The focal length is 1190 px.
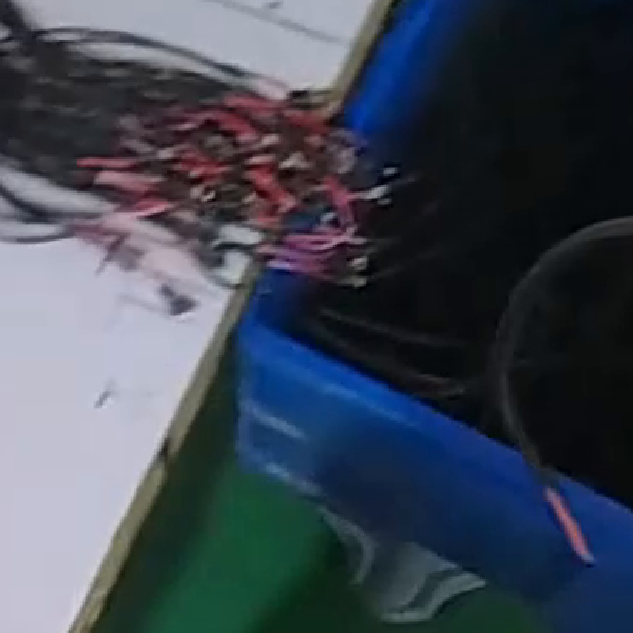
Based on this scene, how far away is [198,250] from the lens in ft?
2.21

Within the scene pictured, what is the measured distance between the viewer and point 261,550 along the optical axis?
130.0 cm

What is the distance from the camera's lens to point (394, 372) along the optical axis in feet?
2.68

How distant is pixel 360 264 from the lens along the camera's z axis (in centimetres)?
68.5

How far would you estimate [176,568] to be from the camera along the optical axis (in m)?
1.26

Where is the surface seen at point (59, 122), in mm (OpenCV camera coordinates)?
(-150, -113, 679)

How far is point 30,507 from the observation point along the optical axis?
29.59 inches

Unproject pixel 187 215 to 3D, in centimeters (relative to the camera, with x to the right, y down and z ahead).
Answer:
(-7.3, -5.7, 66.6)

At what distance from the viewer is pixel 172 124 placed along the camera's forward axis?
0.69 meters

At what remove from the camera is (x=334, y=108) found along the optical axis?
28.05 inches

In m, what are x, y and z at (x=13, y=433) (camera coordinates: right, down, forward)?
(-0.191, 0.073, 0.745)

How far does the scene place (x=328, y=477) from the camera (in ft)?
3.05
